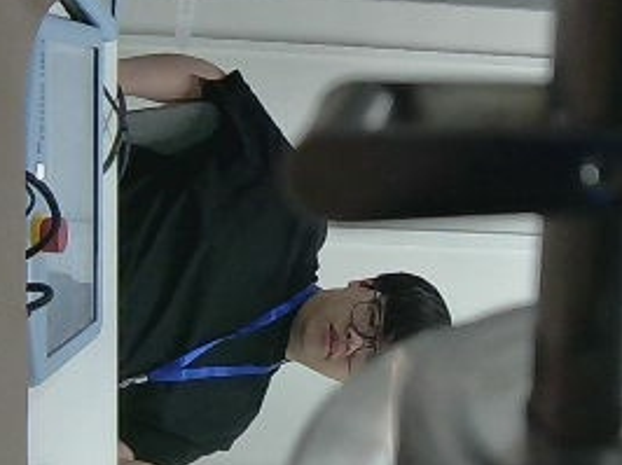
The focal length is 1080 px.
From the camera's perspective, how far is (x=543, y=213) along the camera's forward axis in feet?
0.497

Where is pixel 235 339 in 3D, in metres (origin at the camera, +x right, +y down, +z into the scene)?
(-0.114, 0.164, 1.680)

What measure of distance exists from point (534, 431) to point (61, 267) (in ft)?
2.756

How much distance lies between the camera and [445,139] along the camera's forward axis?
15.6cm

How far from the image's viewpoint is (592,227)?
0.489 feet

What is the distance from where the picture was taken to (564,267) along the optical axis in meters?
0.152

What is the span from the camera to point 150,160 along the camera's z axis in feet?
5.523

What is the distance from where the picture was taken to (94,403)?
1211 millimetres

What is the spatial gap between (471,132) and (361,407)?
51 mm

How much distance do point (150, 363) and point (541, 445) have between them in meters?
1.487

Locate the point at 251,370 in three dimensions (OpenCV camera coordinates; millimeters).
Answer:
(-91, 216, 1724)

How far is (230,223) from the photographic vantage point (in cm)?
164.7

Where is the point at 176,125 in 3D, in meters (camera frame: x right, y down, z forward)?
(-0.205, -0.167, 1.701)

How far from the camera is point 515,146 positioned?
0.151 meters

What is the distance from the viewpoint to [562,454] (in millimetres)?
153
